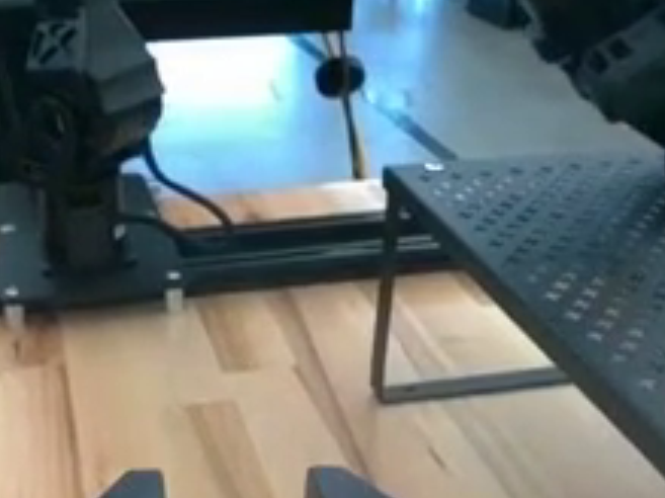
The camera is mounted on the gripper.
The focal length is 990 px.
Find which of pixel (332, 362) and pixel (614, 335) lies farther from the camera.
=> Pixel (332, 362).
How distant is pixel (614, 335) from pixel (47, 34) in cm? Round it. Write numbers in words.
=> Thirty-nine centimetres.
Can you tell how far pixel (469, 365) is from the camera in cm? Round it. Write numbers in words.
=> Sixty-one centimetres.
